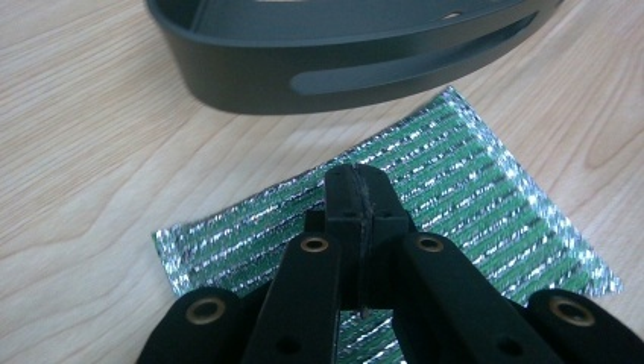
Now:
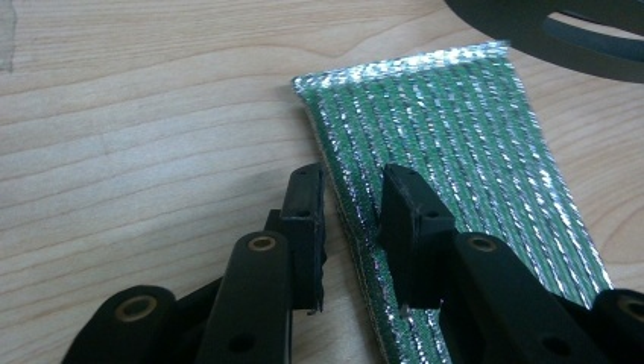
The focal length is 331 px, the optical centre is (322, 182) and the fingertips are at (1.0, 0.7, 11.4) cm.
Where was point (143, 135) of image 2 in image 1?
out of view
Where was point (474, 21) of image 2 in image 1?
[228, 105]
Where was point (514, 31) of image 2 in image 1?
[271, 103]
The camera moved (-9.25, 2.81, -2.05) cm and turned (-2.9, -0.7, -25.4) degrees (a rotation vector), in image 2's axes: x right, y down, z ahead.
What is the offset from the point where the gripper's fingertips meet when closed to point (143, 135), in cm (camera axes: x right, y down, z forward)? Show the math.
Same point in image 1: out of view, so can't triangulate
Estimated depth ≈ 12.0 cm
Right of the camera = (x − centre x) × depth / focal length = (143 − 322) × 12.0 / 331 = -6.5 cm
Down from the camera = (y − centre y) × depth / focal length = (135 − 182) × 12.0 / 331 = -1.7 cm
Offset = (right, down, depth) − fingertips = (-6.5, -1.7, 12.0) − (1.0, 0.7, 11.4) = (-7.5, -2.4, 0.6) cm
Between the fingers? no
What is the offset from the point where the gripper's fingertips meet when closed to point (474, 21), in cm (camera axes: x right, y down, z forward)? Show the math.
Same point in image 1: (228, 105)
Lens distortion: small
With the camera's turn undone = (228, 105) rotated by (2.9, 0.7, 25.4) degrees = (277, 55)
Disparity in x = 277 − 474 = -197 px
Pixels from centre = 277 − 322 = -45 px
Depth = (focal length × move right − pixels from centre × move ahead) / disparity = (331 × (-9.25) − (-45) × (-2.05)) / (-197) = (-3061.75 − 92.25) / (-197) = -3154 / (-197) = 16.0 cm
Right of the camera ≈ 7.5 cm
Down from the camera ≈ -7.9 cm
Offset = (right, down, depth) − fingertips = (7.5, -7.9, 16.0) − (1.0, 0.7, 11.4) = (6.5, -8.6, 4.6) cm
Between the fingers? no
